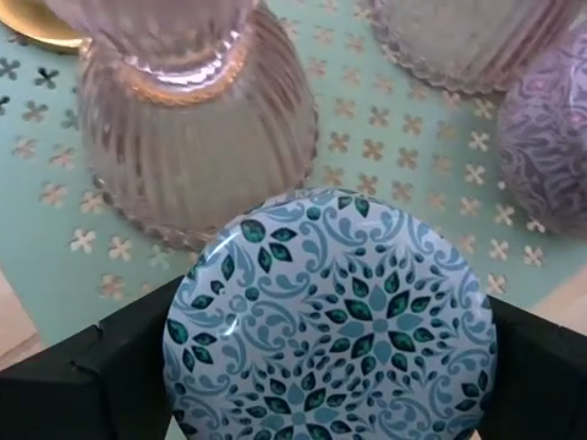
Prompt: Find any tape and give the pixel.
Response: I can't tell, because I don't see any tape.

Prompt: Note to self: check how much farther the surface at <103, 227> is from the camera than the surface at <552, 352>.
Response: 0.046 metres

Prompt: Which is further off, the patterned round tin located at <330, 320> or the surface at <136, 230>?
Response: the surface at <136, 230>

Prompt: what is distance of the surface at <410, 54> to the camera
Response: 0.127 metres

